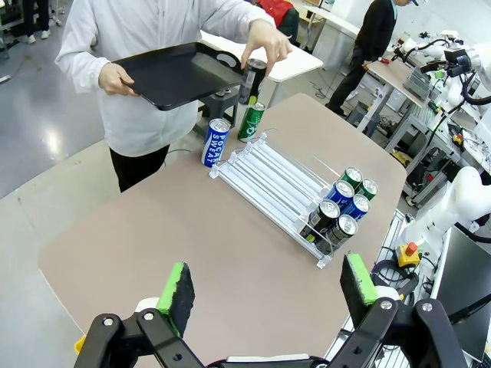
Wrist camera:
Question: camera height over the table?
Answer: Roughly 55.2 cm.

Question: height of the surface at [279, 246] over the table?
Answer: Roughly 0.0 cm.

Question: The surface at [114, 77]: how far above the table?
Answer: Roughly 20.2 cm.

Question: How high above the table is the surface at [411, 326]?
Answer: Roughly 47.7 cm.

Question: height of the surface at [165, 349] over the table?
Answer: Roughly 45.5 cm.

